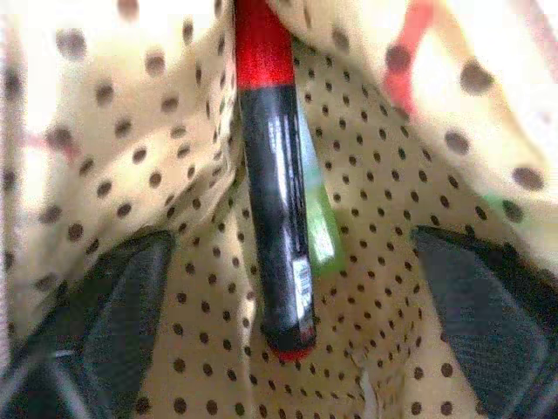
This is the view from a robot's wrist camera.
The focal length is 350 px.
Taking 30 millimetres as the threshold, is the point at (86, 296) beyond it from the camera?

Yes.

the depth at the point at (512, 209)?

70 millimetres.

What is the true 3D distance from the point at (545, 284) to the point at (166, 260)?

86 millimetres.

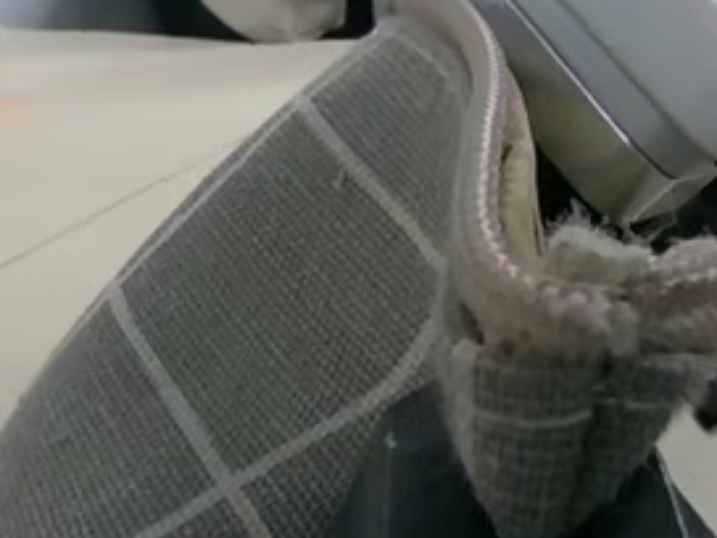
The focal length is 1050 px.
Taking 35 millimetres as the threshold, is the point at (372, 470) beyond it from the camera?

Yes.

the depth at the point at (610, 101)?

120 millimetres.

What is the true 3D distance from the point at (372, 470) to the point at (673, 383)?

22 millimetres.

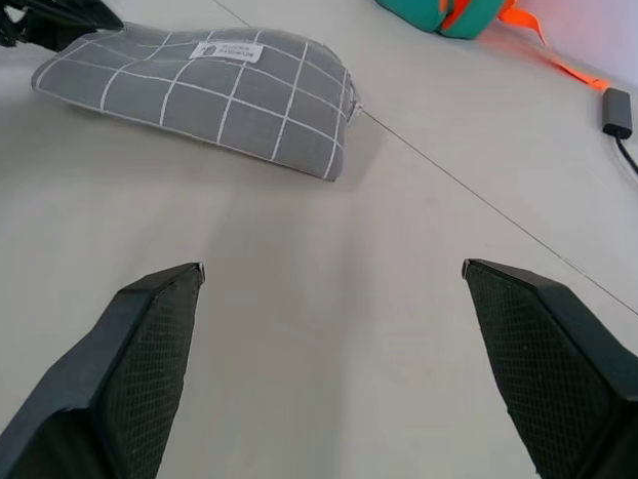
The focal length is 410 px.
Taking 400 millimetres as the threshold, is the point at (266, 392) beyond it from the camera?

No.

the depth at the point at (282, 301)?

219 millimetres.

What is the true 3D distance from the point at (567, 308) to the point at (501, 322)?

17 millimetres.

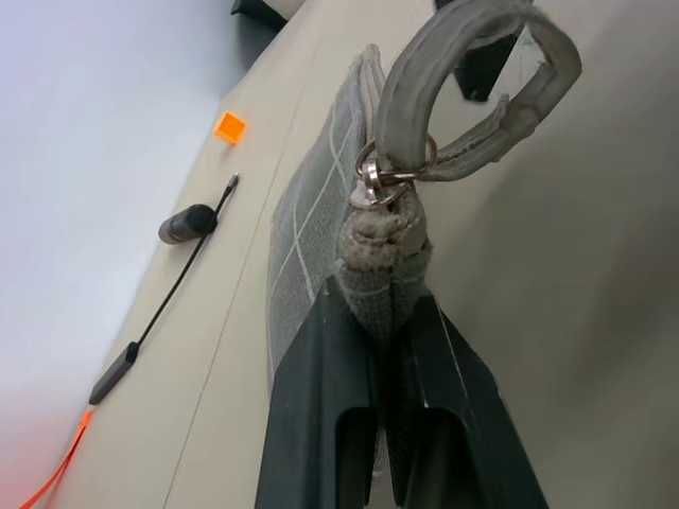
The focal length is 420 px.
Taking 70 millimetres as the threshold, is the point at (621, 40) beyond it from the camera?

Yes.

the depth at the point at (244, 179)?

445 millimetres.

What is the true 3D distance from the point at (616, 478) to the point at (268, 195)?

308 millimetres.

